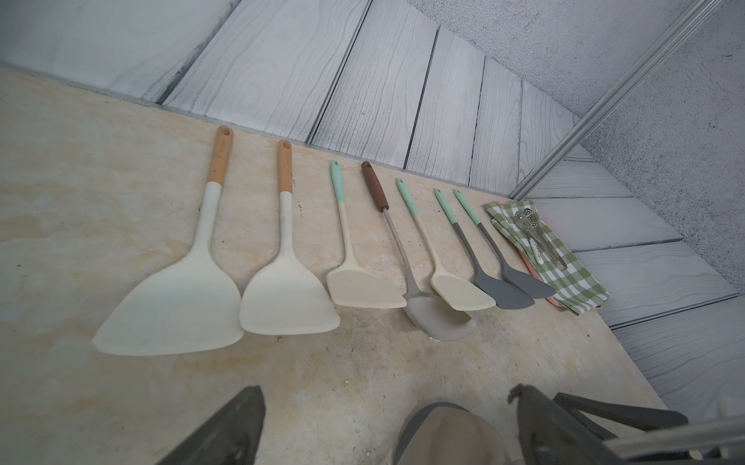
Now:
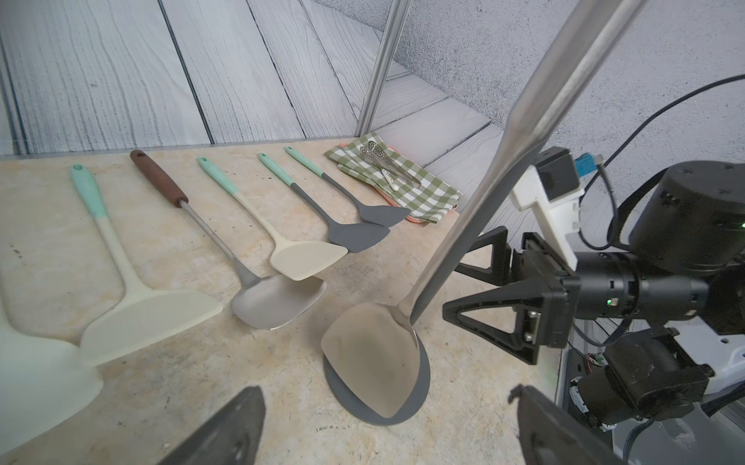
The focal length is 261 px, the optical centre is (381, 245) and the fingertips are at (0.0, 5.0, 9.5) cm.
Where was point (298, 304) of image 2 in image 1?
[447, 328]
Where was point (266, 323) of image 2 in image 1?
[426, 332]
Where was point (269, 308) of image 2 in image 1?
[428, 320]
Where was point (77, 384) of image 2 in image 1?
[326, 311]
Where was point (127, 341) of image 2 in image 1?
[351, 297]
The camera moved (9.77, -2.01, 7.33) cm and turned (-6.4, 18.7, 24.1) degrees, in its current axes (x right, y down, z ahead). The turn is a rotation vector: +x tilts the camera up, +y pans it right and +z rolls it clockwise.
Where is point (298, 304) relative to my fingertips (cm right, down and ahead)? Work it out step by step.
Match in image 1: (447, 328)
Lens distortion: small
Corrected for the turn = (447, 328) rotated by (6.4, -18.7, -24.1) degrees = (382, 280)
Parallax in x = 382 - 298 = 84 px
Pixels from centre = 382 - 381 = 1 px
Depth = (focal length * move right - pixels from centre * move ahead) / parallax = (261 * 9.77 - 1 * 7.33) / 84 = (2549.97 - 7.33) / 84 = 2542.64 / 84 = 30.3 cm
Right of the camera: about -9.7 cm
Down from the camera: about 6.4 cm
From the fingertips = (right, down, depth) - fingertips = (-9.7, 6.4, 30.3) - (0.0, 5.0, 9.5) = (-9.7, 1.4, 20.8) cm
Would closing now pinch that exact spot? no
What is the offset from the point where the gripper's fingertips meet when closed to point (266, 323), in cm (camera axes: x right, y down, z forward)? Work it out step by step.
Match in image 1: (426, 332)
Lens distortion: small
Corrected for the turn = (426, 332) rotated by (6.4, -18.7, -24.1) degrees = (367, 293)
Parallax in x = 367 - 266 = 101 px
Pixels from centre = 367 - 381 = -14 px
Depth = (focal length * move right - pixels from centre * move ahead) / parallax = (261 * 9.77 - (-14) * 7.33) / 101 = (2549.97 - (-102.62)) / 101 = 2652.59 / 101 = 26.3 cm
Right of the camera: about -11.6 cm
Down from the camera: about 7.3 cm
From the fingertips = (right, down, depth) - fingertips = (-11.6, 7.3, 26.3) - (0.0, 5.0, 9.5) = (-11.6, 2.3, 16.8) cm
Would closing now pinch that exact spot? no
